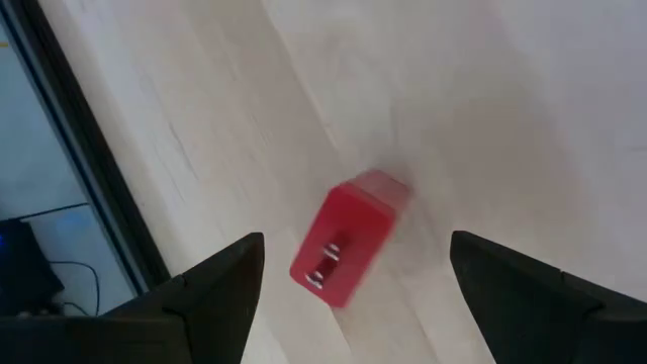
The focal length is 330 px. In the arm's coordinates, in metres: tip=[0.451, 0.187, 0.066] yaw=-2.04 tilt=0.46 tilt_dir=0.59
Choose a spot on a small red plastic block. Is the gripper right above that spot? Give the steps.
Small red plastic block: at (348, 243)
Spot straight below the gripper: (366, 233)
Error right in the picture ≈ -0.007 m
Error up in the picture ≈ -0.005 m
Picture right, in the arm's axes = (cos(yaw), sin(yaw)) = (cos(-2.04), sin(-2.04)) = (-0.452, -0.892)
Picture up, in the arm's axes = (-sin(yaw), cos(yaw)) = (0.892, -0.452)
Move = error right × picture right + error up × picture up = -0.007 × (-0.452, -0.892) + (-0.005) × (0.892, -0.452) = (-0.001, 0.009) m
Target = tip + move = (0.451, 0.187) + (-0.001, 0.009) = (0.450, 0.196) m
Length of the move = √((-0.001)² + 0.009²) = 0.009 m
Lined up (within 0.02 m)? 0.009 < 0.02, so yes
